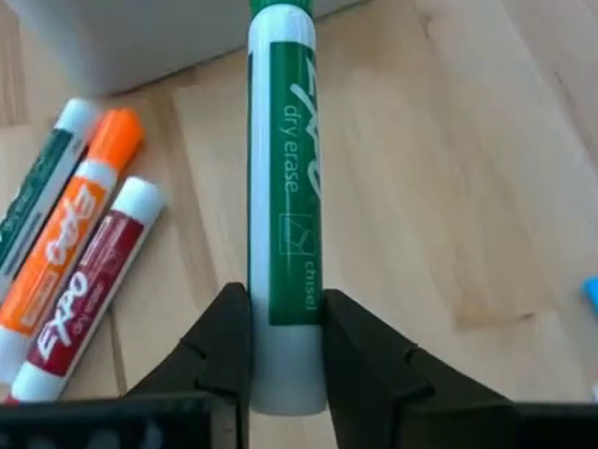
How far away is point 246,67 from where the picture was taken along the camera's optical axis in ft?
0.732

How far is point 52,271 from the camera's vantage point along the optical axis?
0.543 ft

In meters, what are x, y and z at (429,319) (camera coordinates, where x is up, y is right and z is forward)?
(-0.039, 0.052, 0.190)

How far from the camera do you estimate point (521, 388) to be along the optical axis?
18.5 centimetres

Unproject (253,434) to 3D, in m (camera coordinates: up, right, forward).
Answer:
(-0.079, -0.017, 0.169)

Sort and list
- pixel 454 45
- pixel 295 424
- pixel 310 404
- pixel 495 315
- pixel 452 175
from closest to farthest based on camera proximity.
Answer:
pixel 310 404
pixel 295 424
pixel 495 315
pixel 452 175
pixel 454 45

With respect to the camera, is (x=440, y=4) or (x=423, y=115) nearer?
(x=423, y=115)

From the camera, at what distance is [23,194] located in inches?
6.86

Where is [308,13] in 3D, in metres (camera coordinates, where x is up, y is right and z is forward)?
(0.051, 0.002, 0.112)

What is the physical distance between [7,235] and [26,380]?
0.187 feet

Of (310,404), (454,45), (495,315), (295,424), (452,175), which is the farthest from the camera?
(454,45)

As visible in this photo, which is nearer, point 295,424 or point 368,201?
point 295,424

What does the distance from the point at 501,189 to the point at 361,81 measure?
0.082m

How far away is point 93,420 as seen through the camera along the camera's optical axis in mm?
34

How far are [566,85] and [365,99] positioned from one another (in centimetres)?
9.9

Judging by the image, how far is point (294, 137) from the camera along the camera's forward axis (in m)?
0.102

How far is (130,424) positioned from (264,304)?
6.0 centimetres

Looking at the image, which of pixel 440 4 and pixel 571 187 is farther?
pixel 440 4

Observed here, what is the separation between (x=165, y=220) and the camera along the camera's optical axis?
19.3 cm

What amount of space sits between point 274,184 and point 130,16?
115 mm

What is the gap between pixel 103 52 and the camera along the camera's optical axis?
0.181 metres

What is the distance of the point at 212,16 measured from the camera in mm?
190

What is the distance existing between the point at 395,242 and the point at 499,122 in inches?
3.20
